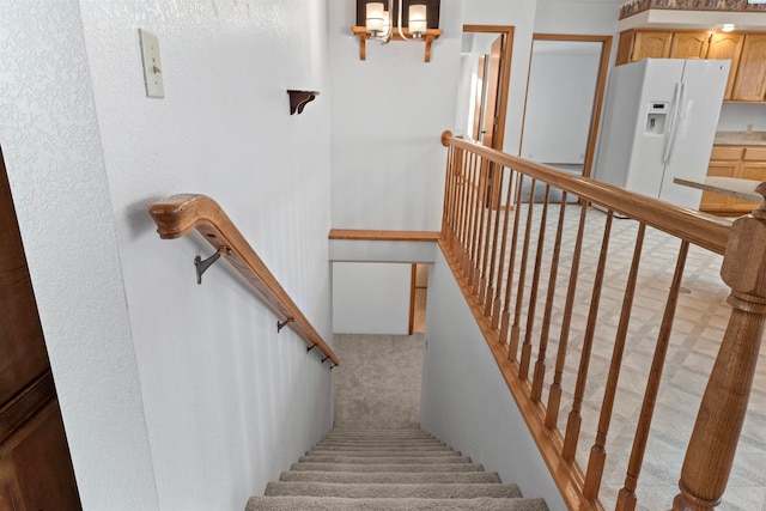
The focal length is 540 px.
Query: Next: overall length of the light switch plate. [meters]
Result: 0.12 metres.
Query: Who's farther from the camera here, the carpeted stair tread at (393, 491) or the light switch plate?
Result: The carpeted stair tread.
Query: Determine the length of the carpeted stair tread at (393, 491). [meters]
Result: 0.87 metres.
